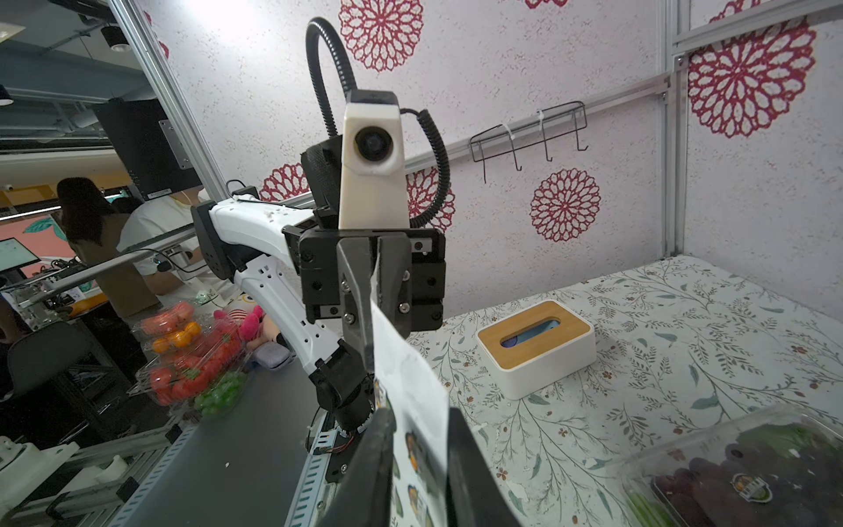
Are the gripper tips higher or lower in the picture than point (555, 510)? Higher
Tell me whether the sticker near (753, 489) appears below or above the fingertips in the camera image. Below
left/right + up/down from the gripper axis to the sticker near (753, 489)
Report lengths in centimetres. Right 27.8 centimetres and down 18.2 centimetres
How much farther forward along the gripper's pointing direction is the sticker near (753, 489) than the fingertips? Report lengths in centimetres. 7.9 centimetres
